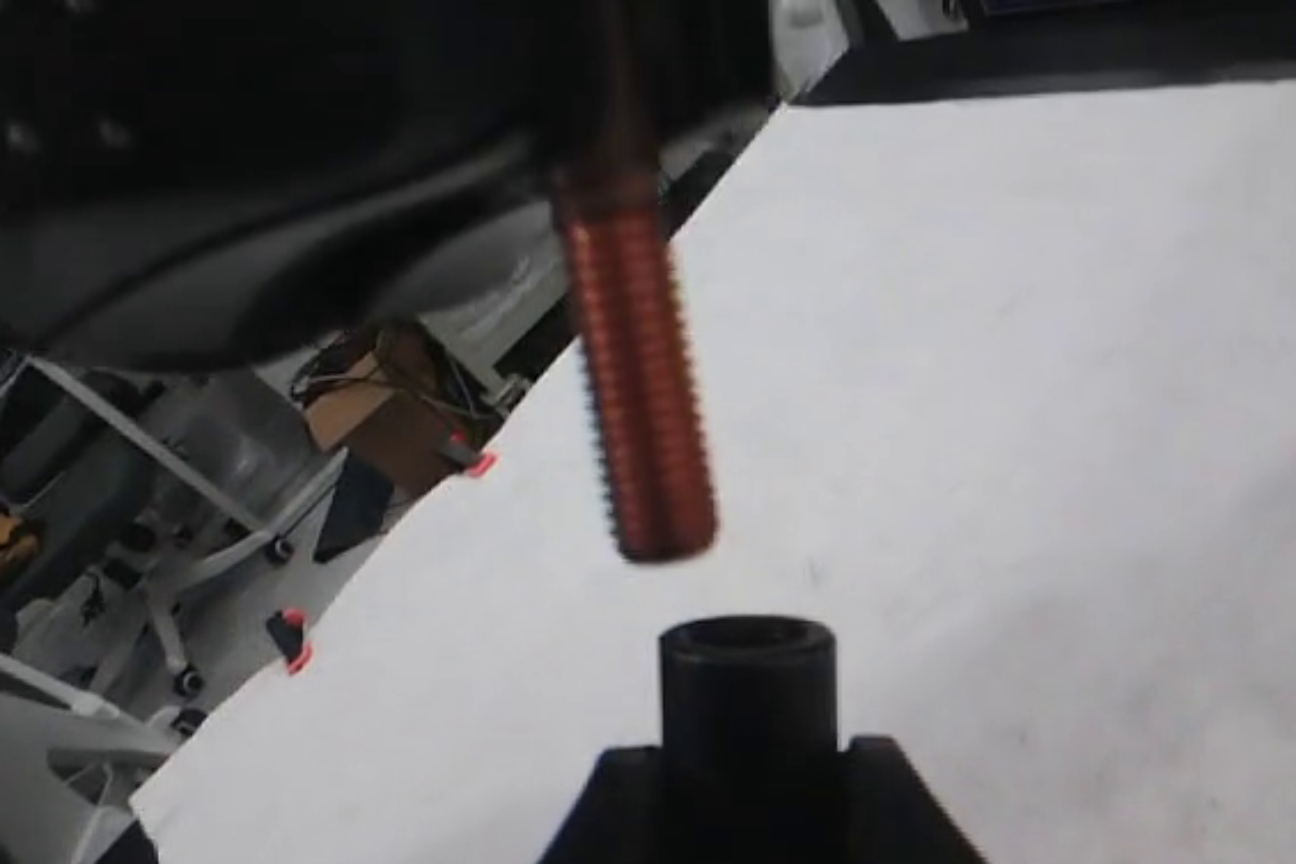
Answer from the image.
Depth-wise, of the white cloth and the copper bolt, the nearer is the copper bolt.
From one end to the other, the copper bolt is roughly 0.034 metres.
